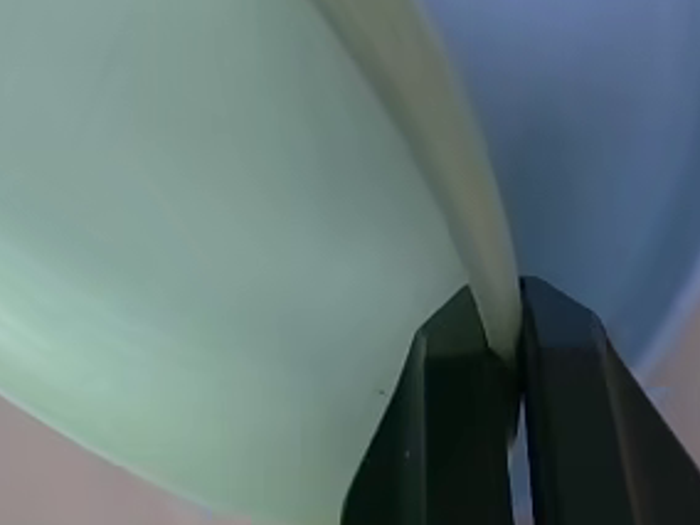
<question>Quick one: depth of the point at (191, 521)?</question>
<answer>0.261 metres.</answer>
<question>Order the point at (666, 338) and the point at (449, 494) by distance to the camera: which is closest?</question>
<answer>The point at (449, 494).</answer>
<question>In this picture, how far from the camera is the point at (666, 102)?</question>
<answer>0.170 metres.</answer>
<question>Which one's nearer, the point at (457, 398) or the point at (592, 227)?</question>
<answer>The point at (457, 398).</answer>
